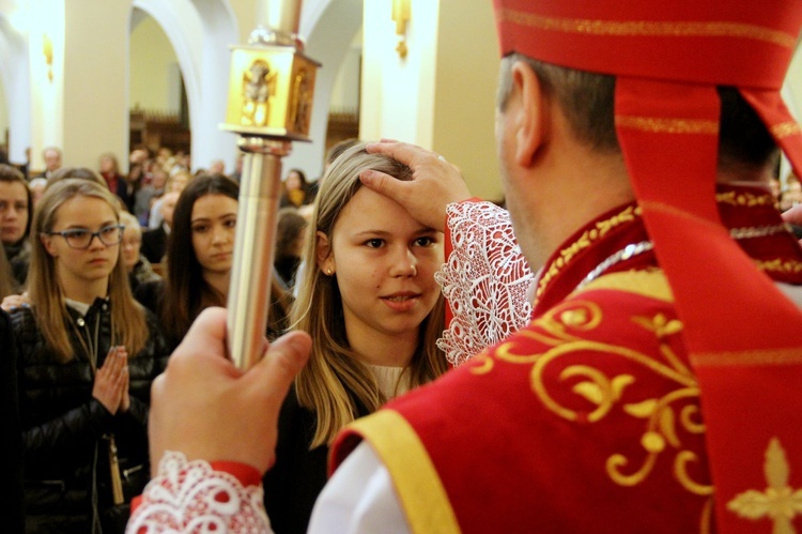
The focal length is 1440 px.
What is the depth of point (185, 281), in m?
2.903
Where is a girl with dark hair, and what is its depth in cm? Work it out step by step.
Location: (201, 258)
Opposite edges: (175, 346), (210, 174)
Size in pixels = sqrt((210 - 175)^2 + (346 - 174)^2) = 176 px
Actual size: about 35.7 cm
Depth = focal length * actual size / size in pixels = 1440 * 35.7 / 176 = 292.1 cm
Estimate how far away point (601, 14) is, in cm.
104.9
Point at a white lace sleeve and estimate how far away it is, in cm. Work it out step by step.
Location: (482, 280)
Opposite edges: (476, 353), (484, 203)
Size in pixels = sqrt((484 - 476)^2 + (353 - 203)^2) = 150 px
Actual size: about 18.2 cm
Depth = focal length * actual size / size in pixels = 1440 * 18.2 / 150 = 174.7 cm
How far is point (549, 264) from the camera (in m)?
1.111
